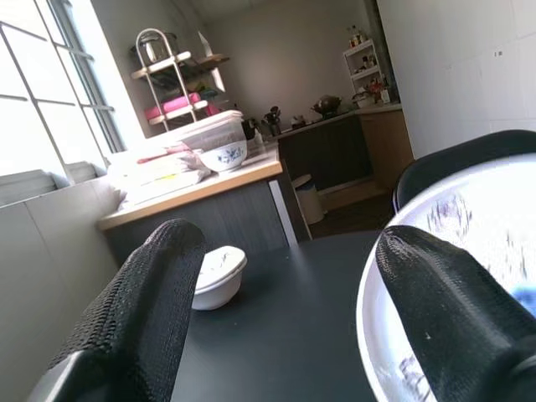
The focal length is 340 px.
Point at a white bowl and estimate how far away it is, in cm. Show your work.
Location: (228, 157)
Edge pixels: (203, 164), (246, 152)
Apparent size = √((246 - 203)² + (164 - 152)²) = 45 px
True size ≈ 10.5 cm
Depth = focal length × true size / apparent size = 340 × 10.5 / 45 = 79.3 cm
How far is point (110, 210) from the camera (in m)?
0.832
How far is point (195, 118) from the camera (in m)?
1.157
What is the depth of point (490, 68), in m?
1.055
